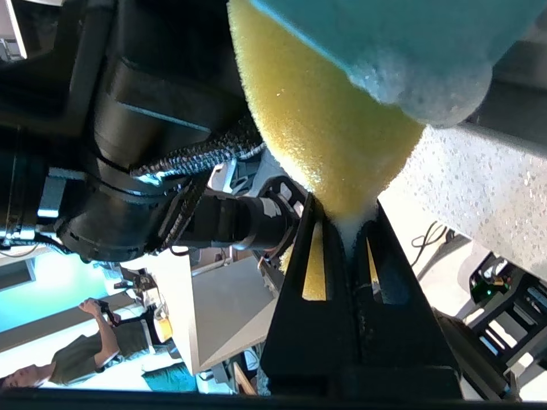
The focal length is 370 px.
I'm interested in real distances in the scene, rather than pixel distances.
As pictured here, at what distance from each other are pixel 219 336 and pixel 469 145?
164.3cm

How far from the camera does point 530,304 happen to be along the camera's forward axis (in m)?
0.855

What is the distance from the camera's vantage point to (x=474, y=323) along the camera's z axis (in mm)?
842

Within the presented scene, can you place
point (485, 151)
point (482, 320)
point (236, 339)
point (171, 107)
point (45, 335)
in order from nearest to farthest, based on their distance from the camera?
point (171, 107), point (485, 151), point (482, 320), point (236, 339), point (45, 335)

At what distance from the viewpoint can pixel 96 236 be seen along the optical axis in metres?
0.198

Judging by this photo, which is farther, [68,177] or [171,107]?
[68,177]

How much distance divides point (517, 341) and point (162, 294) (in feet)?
4.687

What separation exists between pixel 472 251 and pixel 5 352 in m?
3.717

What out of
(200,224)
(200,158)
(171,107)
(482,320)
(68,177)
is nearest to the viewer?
(171,107)

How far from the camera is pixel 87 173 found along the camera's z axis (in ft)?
0.572

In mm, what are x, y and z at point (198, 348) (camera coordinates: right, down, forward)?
(-334, 642, 1685)

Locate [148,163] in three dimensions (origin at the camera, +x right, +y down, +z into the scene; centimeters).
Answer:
(-5.2, -1.7, 15.9)

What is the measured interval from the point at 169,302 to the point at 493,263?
129.0cm

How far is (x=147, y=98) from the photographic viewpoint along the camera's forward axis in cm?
11.8

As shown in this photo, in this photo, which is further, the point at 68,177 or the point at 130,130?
the point at 68,177

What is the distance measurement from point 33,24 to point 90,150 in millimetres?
1104

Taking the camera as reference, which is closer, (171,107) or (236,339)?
(171,107)

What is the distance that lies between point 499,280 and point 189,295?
3.458ft

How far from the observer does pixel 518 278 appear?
0.886 metres

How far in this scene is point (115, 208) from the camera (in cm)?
18.5

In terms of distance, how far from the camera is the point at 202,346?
1.693m

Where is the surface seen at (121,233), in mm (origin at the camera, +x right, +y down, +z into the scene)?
(-79, 15, 198)

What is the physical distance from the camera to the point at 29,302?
4.510 metres
